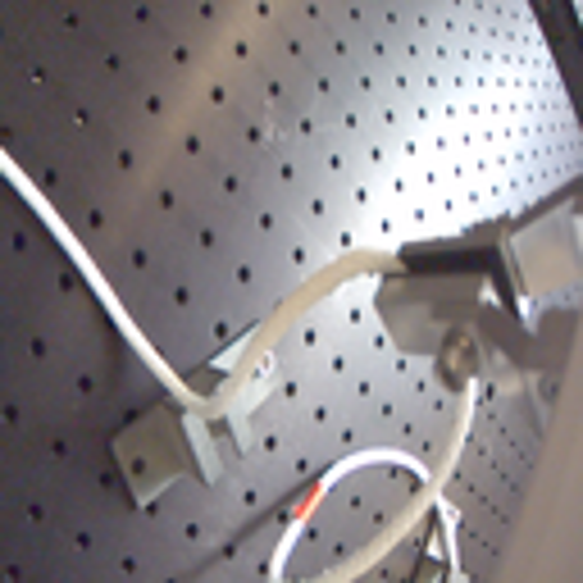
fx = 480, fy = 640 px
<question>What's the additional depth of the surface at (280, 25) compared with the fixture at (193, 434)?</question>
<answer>about 5.5 cm</answer>
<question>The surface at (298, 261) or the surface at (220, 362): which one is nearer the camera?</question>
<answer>the surface at (220, 362)</answer>
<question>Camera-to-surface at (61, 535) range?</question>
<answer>about 18.8 cm</answer>
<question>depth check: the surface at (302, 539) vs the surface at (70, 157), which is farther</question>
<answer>the surface at (302, 539)</answer>
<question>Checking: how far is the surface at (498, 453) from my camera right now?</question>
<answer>about 39.0 cm</answer>
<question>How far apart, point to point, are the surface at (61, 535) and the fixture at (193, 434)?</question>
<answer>about 7.3 cm</answer>
